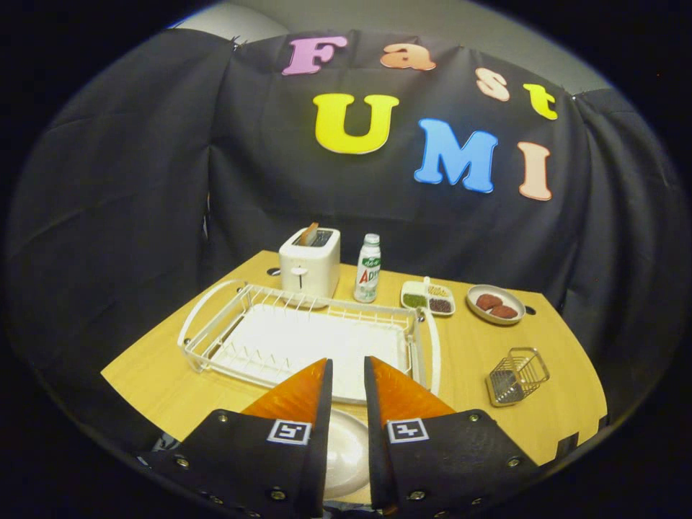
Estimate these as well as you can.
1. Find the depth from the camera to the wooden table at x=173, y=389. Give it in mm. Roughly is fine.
~275mm
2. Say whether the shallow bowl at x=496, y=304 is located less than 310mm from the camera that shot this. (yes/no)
No
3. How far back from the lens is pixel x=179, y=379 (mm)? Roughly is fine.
~303mm
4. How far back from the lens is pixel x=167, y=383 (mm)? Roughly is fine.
~284mm
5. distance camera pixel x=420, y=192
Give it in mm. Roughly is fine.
~826mm
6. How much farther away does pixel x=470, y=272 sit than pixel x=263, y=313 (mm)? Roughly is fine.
~378mm
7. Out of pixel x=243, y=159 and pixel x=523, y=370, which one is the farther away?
Pixel x=243, y=159
